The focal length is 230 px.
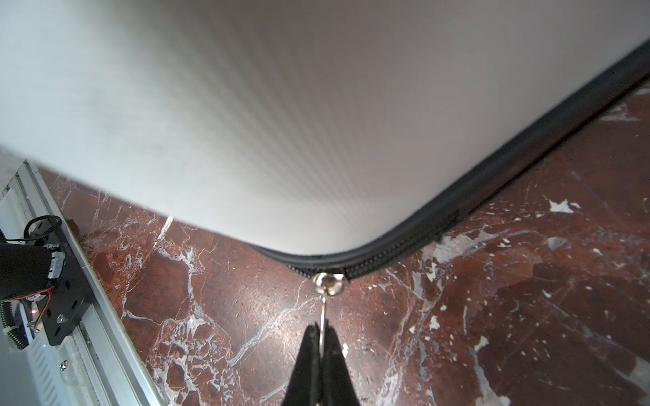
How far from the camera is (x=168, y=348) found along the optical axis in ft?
0.766

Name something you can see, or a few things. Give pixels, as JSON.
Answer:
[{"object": "slider", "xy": [329, 283]}]

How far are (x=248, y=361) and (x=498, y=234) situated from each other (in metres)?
0.221

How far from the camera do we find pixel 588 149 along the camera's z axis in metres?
0.156

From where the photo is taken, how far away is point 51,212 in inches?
15.19

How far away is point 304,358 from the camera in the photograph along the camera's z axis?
7.3 centimetres

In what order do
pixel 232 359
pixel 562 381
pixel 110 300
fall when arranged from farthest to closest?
pixel 110 300
pixel 232 359
pixel 562 381

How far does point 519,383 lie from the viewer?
0.455ft

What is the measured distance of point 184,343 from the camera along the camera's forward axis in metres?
0.229

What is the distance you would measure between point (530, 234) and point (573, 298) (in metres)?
0.040

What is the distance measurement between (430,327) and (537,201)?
11.1 centimetres

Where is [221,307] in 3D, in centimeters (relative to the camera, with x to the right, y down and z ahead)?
(-9.2, 9.4, 22.4)

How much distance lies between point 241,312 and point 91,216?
1.007 ft

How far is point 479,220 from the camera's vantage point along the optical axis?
6.61 inches

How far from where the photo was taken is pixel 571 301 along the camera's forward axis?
0.460 ft

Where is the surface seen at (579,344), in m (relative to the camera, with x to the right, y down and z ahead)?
(0.155, 0.076, 0.134)

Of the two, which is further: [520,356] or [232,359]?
[232,359]

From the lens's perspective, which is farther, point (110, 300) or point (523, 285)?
point (110, 300)
